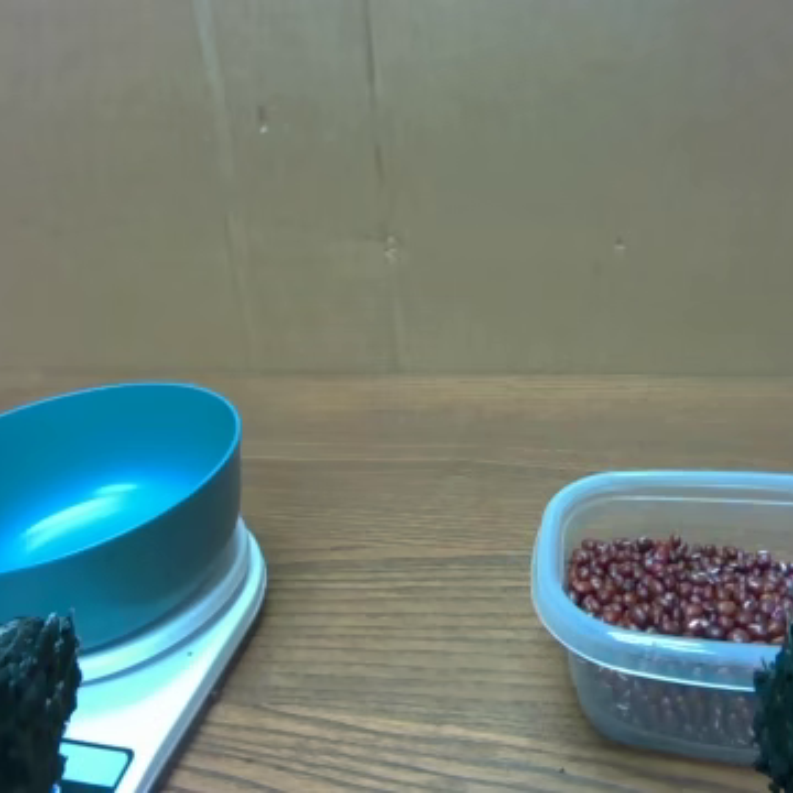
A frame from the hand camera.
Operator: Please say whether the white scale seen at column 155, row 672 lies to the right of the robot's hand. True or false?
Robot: False.
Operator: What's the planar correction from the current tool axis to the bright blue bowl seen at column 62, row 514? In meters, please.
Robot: Left 0.205 m / down 0.153 m.
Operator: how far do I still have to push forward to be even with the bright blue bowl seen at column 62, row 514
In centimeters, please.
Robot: 25.7 cm.
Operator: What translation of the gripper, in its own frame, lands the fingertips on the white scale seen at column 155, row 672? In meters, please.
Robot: Left 0.123 m / down 0.172 m / forward 0.162 m.
